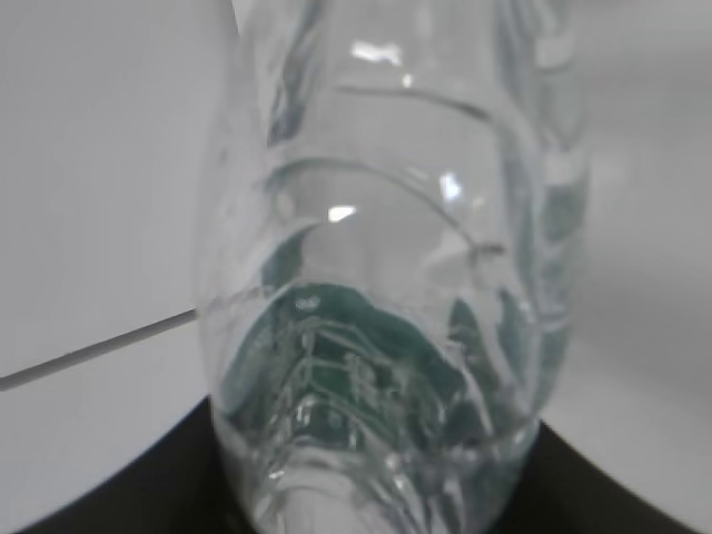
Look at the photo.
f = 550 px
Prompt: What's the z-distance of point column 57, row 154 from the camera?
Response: 32 centimetres

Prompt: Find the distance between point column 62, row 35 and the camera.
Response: 33 centimetres

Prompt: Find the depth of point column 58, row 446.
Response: 33 centimetres

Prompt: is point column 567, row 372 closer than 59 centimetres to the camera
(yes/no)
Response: yes

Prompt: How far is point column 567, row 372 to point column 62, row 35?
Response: 34 centimetres

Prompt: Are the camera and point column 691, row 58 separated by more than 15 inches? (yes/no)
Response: no

